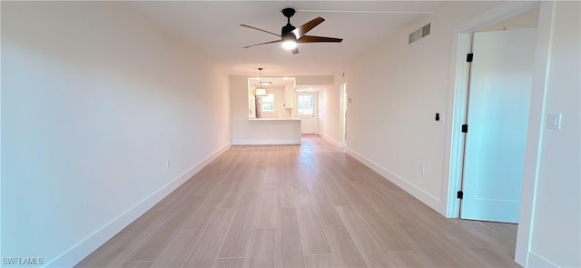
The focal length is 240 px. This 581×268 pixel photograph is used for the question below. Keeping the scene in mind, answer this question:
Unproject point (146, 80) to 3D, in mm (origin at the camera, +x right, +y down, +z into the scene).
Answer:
(-1748, -651, 2896)

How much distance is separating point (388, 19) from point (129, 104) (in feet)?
10.7

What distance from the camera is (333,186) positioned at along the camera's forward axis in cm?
374

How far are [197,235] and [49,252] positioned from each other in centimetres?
102

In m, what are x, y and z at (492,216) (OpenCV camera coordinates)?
(2.17, 0.89, 2.56)

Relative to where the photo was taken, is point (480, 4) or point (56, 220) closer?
point (56, 220)

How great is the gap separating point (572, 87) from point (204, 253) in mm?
2873

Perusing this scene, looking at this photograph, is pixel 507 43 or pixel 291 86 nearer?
pixel 507 43

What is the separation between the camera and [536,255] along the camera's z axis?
1751 mm

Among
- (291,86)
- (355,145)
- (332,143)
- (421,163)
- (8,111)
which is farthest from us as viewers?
(291,86)

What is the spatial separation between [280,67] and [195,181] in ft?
12.0

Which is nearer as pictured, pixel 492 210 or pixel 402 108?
pixel 492 210

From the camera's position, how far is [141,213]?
8.92 ft

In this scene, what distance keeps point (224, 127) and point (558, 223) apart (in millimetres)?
6701

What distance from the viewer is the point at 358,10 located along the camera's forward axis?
109 inches

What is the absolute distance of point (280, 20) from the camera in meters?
3.04

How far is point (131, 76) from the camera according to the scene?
2600mm

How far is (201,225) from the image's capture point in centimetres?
249

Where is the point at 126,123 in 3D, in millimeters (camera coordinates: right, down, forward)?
(-1738, -116, 2529)

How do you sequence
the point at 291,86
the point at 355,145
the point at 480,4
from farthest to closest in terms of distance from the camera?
the point at 291,86, the point at 355,145, the point at 480,4

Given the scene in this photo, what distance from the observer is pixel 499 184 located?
250 centimetres

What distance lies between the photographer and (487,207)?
2.57 m

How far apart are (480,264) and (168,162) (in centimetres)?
367
